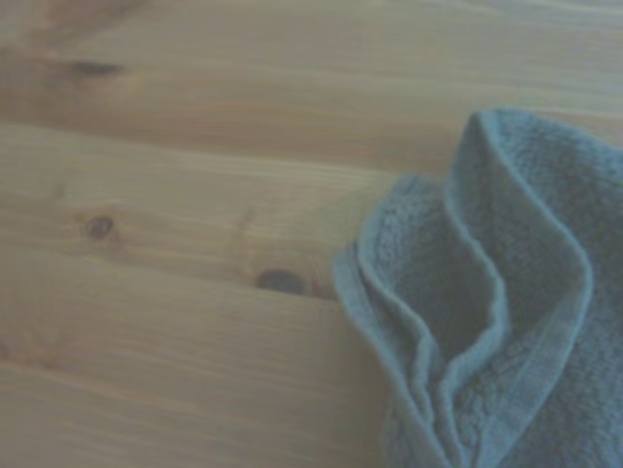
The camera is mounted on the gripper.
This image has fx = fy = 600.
- bare planks visible: yes
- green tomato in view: no
